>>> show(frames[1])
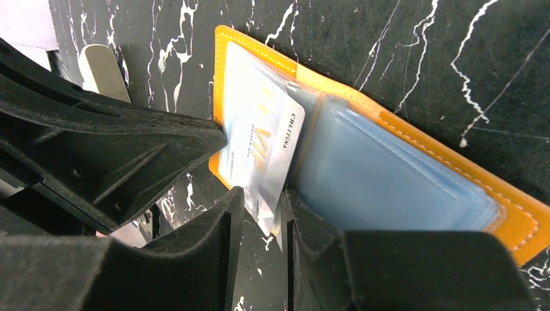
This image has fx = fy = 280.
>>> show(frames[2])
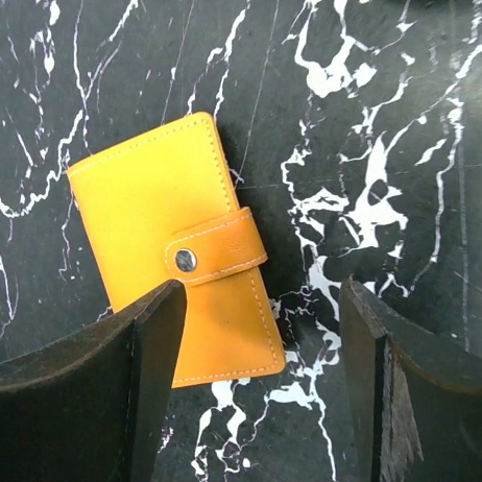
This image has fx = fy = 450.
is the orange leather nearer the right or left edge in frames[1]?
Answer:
Right
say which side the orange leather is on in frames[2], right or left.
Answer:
Left
